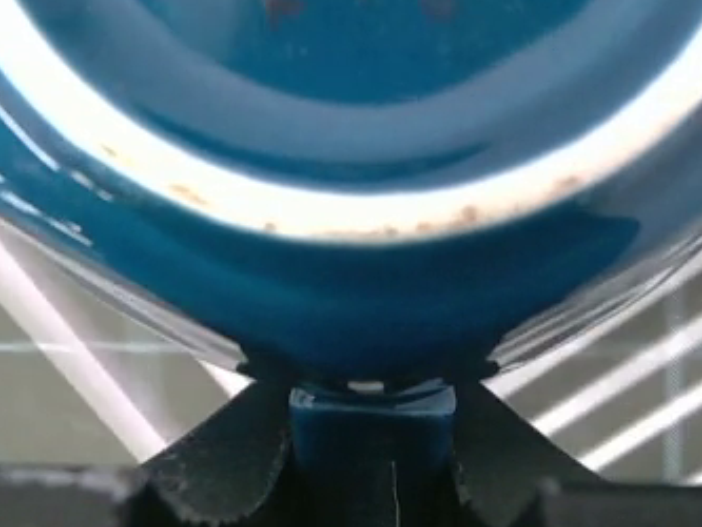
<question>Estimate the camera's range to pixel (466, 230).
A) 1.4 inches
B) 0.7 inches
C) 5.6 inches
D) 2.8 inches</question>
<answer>D</answer>
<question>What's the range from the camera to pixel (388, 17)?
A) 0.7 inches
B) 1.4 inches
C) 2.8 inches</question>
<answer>C</answer>
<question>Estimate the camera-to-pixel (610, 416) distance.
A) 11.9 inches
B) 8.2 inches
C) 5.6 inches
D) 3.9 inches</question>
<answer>A</answer>
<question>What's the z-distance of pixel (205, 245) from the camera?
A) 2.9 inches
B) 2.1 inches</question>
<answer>A</answer>
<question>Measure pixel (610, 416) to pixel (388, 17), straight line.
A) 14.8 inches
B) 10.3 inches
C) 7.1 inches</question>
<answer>B</answer>
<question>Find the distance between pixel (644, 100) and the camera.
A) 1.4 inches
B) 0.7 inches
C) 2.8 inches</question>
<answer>C</answer>
